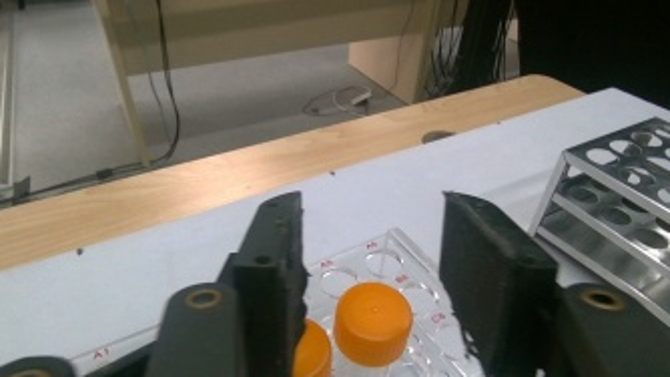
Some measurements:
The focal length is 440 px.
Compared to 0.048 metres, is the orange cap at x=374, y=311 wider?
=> no
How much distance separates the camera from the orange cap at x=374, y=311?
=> 4.6 inches
